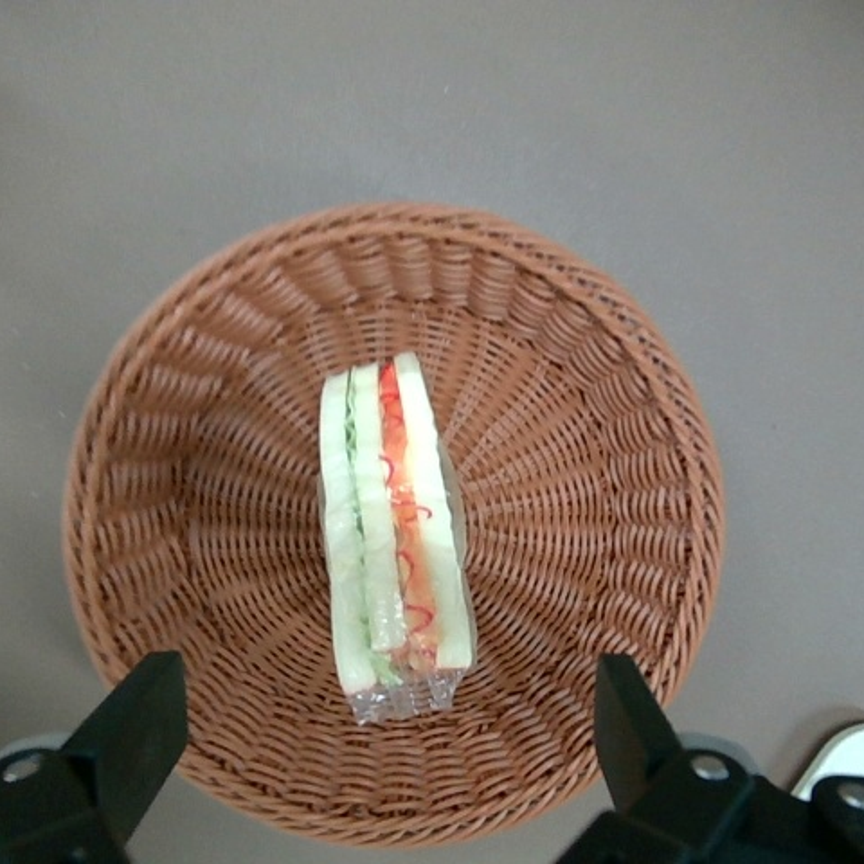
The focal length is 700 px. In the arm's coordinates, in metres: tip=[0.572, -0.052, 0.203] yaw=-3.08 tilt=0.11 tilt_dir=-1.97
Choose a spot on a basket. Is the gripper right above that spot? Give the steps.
Basket: pixel (573, 423)
Where the gripper would land: (401, 570)
Gap right in the picture ≈ 0.086 m
Gap up in the picture ≈ 0.047 m
Picture right, in the arm's axes = (cos(yaw), sin(yaw)) = (cos(-3.08), sin(-3.08)) = (-0.998, -0.062)
Picture up, in the arm's axes = (-sin(yaw), cos(yaw)) = (0.062, -0.998)
Move = gap right × picture right + gap up × picture up = 0.086 × (-0.998, -0.062) + 0.047 × (0.062, -0.998) = (-0.083, -0.052) m
Goal = tip + move = (0.572, -0.052) + (-0.083, -0.052) = (0.489, -0.104) m
Distance to move = √((-0.083)² + (-0.052)²) = 0.098 m
Lined up (within 0.02 m)? 0.098 ≥ 0.02, so no
